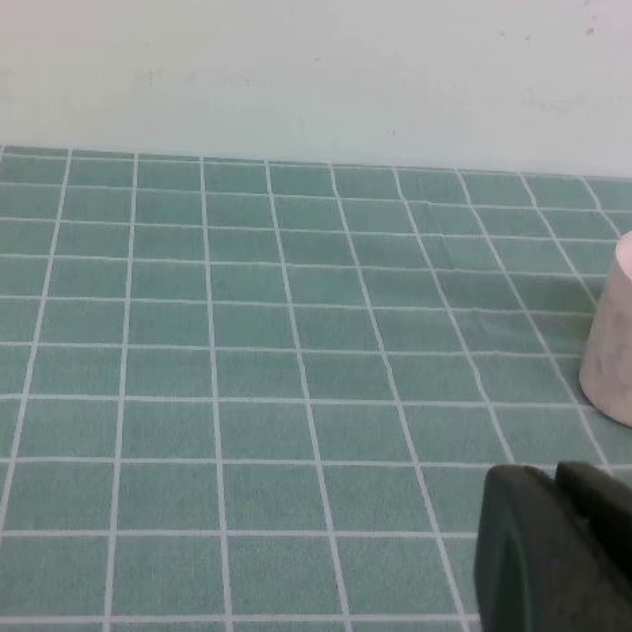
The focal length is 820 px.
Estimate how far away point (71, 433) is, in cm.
41.2
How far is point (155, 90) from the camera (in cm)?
61.5
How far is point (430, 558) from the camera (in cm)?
37.3
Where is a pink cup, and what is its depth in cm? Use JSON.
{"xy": [621, 377], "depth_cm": 44.5}
